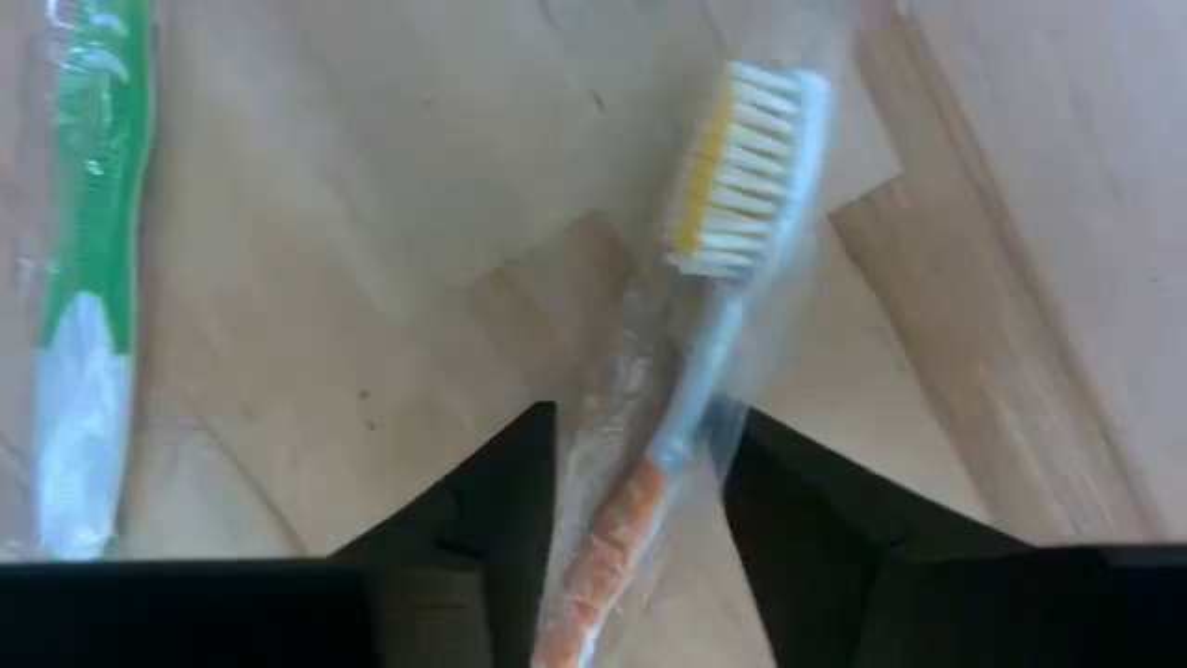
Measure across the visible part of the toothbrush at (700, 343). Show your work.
Physical size ≈ 8.8 cm
Opposite edges: (624, 588), (784, 77)
Apparent size = √((784 − 624)² + (588 − 77)²) = 535 px
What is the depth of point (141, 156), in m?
0.098
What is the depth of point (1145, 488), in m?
0.104
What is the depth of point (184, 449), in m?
0.117
